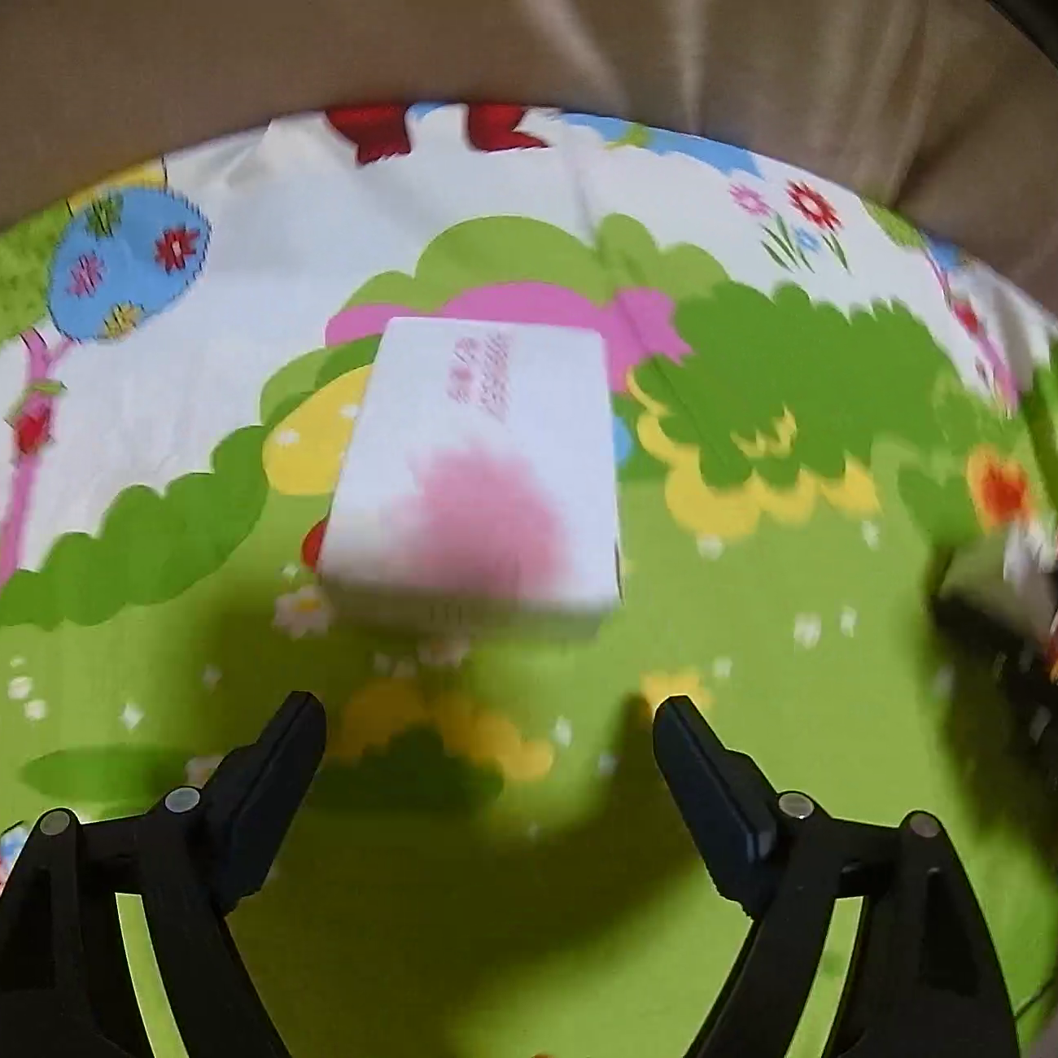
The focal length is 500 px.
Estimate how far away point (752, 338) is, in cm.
18.2
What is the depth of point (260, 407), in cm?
15.8
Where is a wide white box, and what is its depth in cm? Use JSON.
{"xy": [475, 501], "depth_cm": 10.5}
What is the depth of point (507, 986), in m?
0.092
